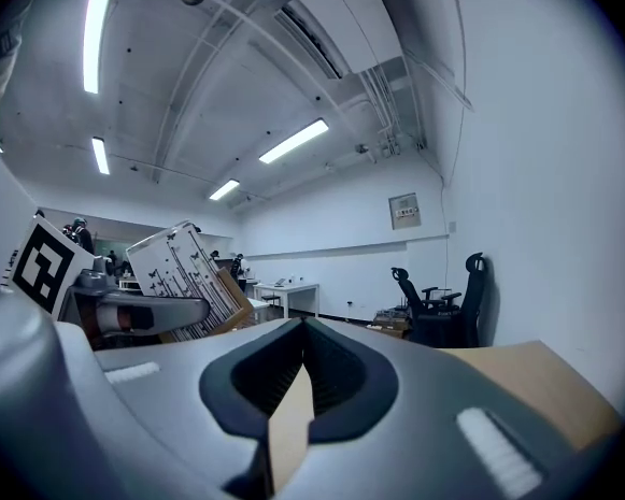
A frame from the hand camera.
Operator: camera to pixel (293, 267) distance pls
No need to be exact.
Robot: Looks like 3.9 m.
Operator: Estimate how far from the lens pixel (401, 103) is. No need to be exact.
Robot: About 1.6 m.
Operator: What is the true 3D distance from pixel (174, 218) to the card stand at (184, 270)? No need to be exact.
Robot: I get 5.1 m.
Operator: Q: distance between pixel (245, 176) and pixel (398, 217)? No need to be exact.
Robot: That's roughly 3.4 m.
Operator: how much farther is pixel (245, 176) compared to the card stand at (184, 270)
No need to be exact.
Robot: Roughly 3.4 m farther from the camera.
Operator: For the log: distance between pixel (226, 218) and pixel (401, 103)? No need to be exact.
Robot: That's roughly 5.3 m.
